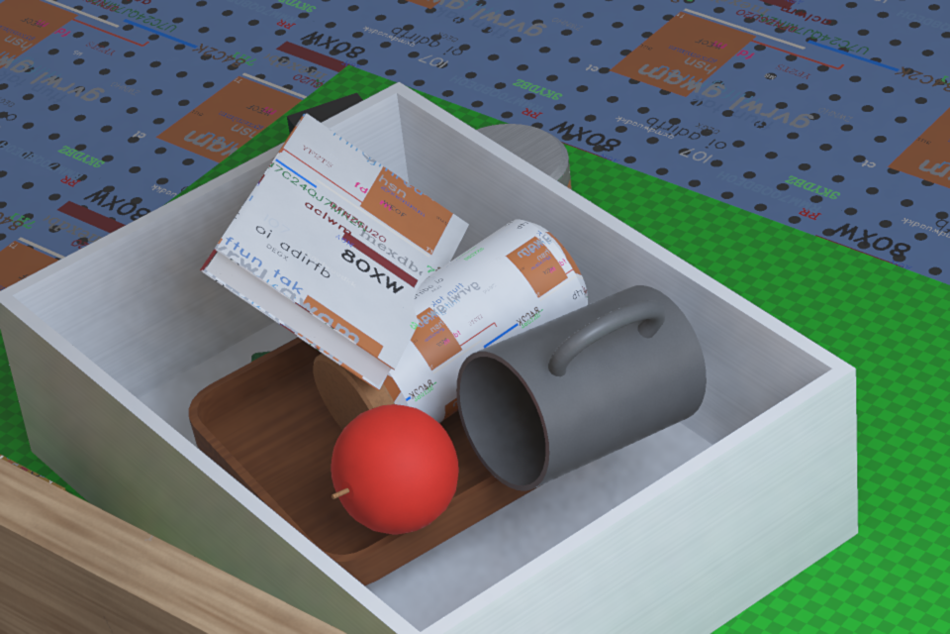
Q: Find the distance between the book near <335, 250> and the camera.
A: 5.2 feet
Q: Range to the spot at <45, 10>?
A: 11.7 feet
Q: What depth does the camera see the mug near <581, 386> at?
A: 4.9 feet
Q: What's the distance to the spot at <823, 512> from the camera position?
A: 5.1 feet
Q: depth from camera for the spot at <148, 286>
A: 5.6 feet
